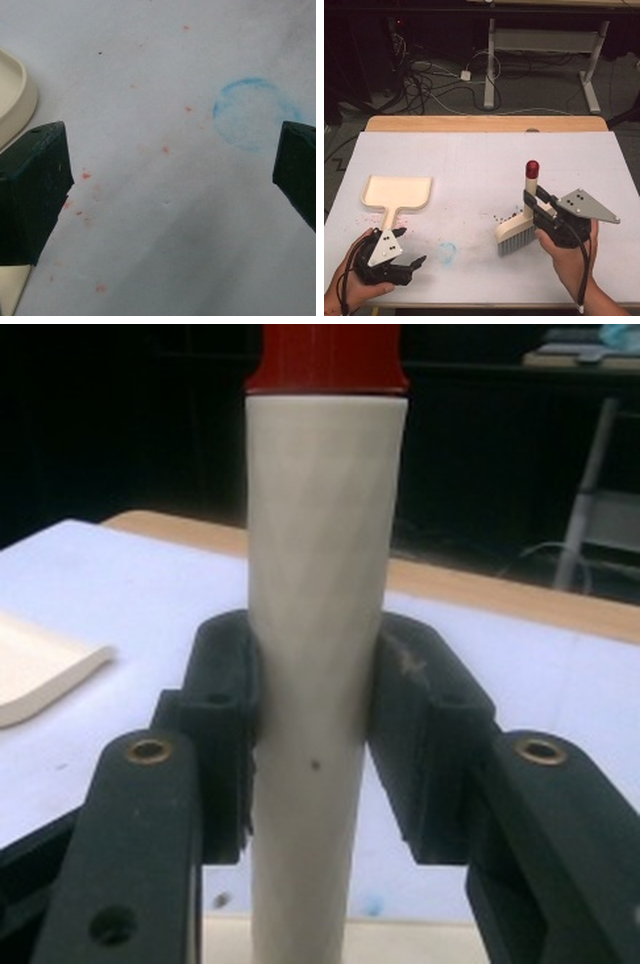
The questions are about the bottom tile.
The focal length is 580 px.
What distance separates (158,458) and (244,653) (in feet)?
4.940

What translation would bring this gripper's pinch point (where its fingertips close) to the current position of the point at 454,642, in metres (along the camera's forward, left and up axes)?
(0.304, -0.095, 0.007)

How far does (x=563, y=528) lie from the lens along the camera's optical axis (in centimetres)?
167.2

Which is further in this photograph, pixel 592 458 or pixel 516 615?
pixel 592 458

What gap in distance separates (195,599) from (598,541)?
1476 mm

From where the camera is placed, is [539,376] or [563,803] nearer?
[563,803]

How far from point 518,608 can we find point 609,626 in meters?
0.066

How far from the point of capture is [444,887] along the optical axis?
254 millimetres

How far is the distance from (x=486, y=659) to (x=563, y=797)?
1.135 feet

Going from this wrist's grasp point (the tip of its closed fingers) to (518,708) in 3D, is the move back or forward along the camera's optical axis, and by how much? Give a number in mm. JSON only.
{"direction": "forward", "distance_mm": 244}

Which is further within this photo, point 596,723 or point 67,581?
point 67,581

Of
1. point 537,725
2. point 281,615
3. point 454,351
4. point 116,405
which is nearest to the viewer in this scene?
point 281,615

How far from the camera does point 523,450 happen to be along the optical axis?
66.16 inches

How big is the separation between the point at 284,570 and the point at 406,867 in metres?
0.212

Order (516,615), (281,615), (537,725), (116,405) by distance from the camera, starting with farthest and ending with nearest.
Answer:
(116,405) → (516,615) → (537,725) → (281,615)

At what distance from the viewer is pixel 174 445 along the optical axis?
144.9cm

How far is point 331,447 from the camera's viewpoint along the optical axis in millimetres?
79

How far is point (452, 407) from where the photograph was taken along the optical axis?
5.939 ft

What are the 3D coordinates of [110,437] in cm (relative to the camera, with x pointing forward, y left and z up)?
(143.8, 53.7, 53.0)

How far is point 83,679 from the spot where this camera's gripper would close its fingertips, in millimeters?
302

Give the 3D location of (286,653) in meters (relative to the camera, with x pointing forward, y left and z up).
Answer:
(0.092, 0.005, -0.001)

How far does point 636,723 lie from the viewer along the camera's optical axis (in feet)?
1.144

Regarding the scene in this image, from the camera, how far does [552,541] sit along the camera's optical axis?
170.8 centimetres

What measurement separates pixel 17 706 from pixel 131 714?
67mm

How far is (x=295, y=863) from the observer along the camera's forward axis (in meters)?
0.112

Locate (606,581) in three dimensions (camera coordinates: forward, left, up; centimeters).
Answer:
(175.8, -82.4, 18.2)

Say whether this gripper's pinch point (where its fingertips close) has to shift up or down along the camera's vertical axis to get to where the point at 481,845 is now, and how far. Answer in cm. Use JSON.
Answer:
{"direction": "down", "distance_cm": 1.9}
